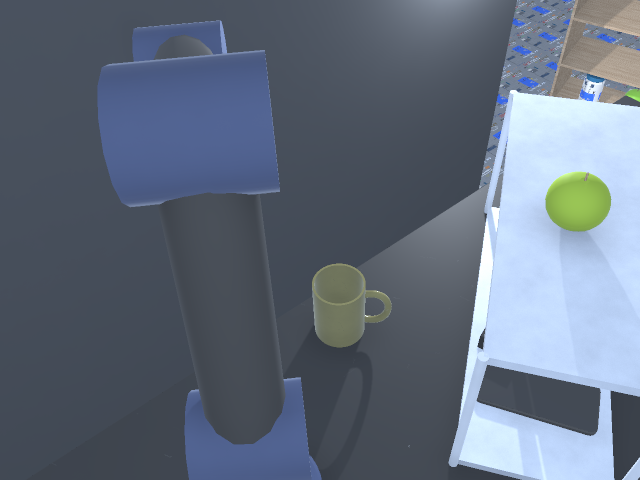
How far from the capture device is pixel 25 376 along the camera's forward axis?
1.09 meters

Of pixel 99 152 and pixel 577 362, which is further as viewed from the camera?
pixel 99 152

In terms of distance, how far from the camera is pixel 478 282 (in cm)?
93.5

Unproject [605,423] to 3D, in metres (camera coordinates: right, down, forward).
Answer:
(0.356, 0.229, 0.774)

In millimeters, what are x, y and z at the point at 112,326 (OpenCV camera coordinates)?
(-389, 162, 1163)

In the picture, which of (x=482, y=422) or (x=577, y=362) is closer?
(x=577, y=362)

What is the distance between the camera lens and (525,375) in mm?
814

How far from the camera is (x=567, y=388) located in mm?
799

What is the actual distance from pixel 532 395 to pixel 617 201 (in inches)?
10.44

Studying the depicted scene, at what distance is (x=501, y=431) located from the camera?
77.1cm

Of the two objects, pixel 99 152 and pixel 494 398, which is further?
pixel 99 152

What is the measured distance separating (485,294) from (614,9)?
1.54 metres

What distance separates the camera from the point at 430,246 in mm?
1005

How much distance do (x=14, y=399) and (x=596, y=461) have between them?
953 mm

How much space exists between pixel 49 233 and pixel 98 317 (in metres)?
0.23

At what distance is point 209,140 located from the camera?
0.40 m

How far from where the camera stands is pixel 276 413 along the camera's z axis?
22.23 inches
